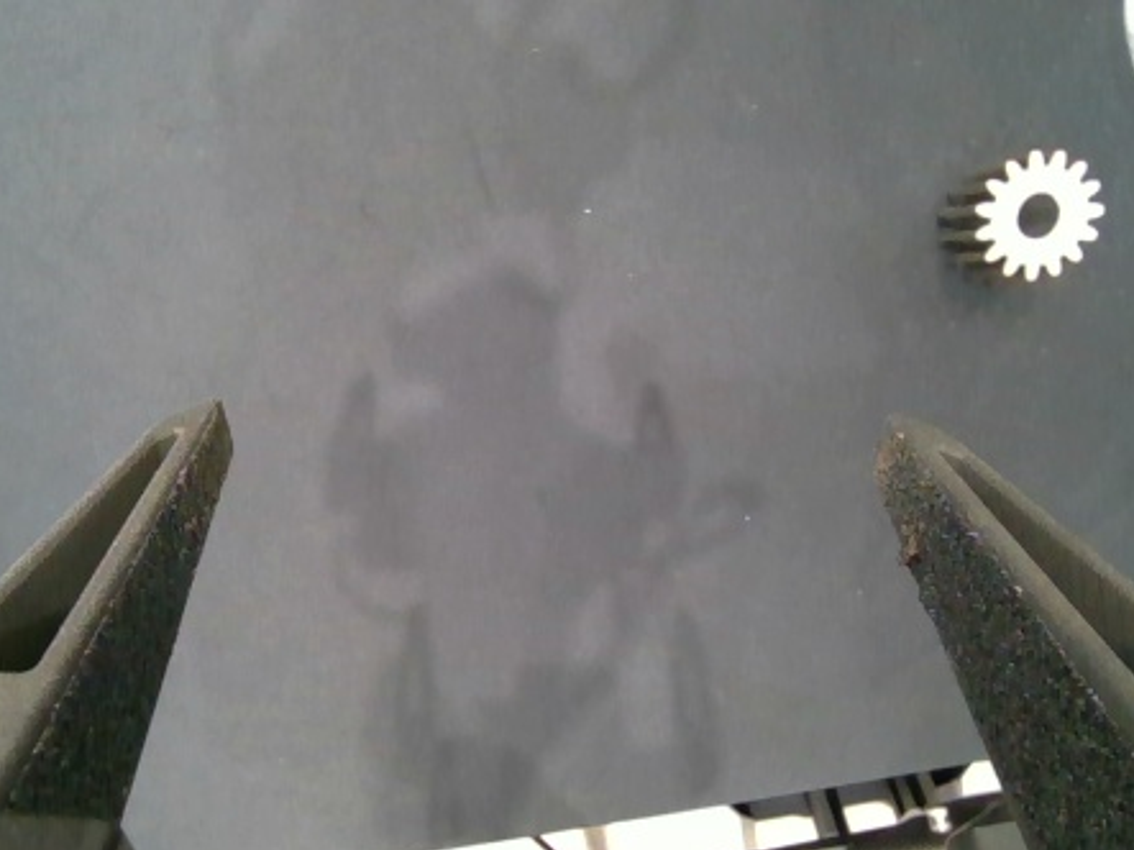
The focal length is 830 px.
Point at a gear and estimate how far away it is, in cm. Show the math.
Pixel: (1038, 190)
Edges: (995, 171), (1058, 274)
Apparent span = sqrt((1058 - 995)^2 + (274 - 171)^2) = 121 px
Actual span ≈ 4.1 cm
Depth = focal length * actual span / apparent span = 830 * 4.1 / 121 = 28.1 cm
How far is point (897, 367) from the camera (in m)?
0.31
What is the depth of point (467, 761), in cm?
35.1
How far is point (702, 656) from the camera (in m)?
0.34
